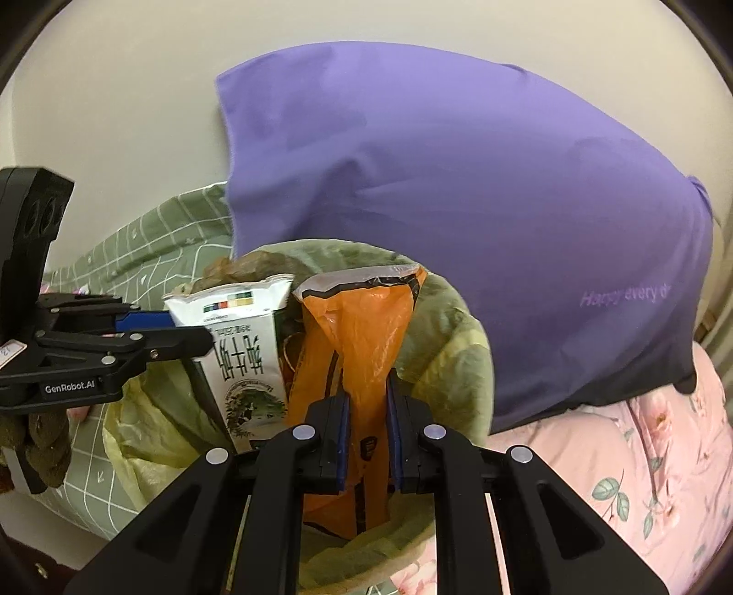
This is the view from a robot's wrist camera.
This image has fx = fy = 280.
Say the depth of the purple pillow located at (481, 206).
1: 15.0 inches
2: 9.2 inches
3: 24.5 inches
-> 2
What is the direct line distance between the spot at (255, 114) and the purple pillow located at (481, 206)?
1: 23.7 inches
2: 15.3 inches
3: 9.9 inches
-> 3
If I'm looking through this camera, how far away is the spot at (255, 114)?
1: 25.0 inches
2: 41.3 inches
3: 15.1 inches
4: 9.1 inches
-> 4
